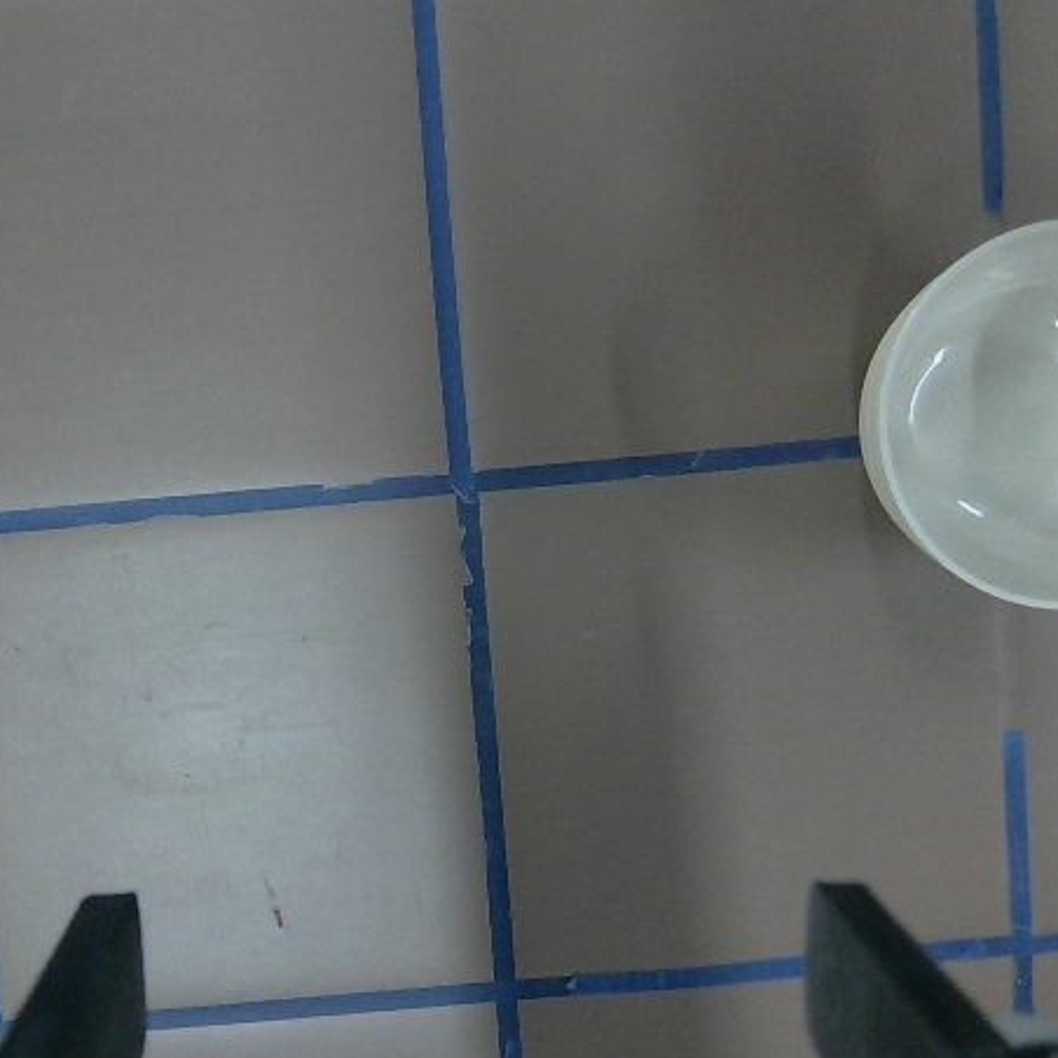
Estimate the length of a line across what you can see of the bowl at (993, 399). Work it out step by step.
Physical span ≈ 13.5 cm
Opposite edges: (992, 242), (992, 593)
Span in the image = 593 - 242 = 351 px
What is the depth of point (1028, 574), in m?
0.445
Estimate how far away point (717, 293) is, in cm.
47.7
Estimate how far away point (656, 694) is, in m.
0.491
